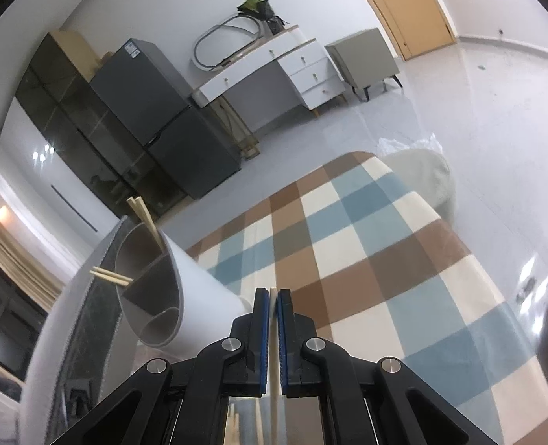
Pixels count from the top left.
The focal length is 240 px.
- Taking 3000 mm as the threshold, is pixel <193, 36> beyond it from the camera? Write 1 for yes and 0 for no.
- 0
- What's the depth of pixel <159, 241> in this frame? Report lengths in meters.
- Around 0.23 m.
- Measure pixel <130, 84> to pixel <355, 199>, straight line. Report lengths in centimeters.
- Around 179 cm.
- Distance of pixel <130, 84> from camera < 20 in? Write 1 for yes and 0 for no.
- 0
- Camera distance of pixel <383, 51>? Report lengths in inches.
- Around 48 in.
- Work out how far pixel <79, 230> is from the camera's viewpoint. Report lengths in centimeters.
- Around 207 cm.
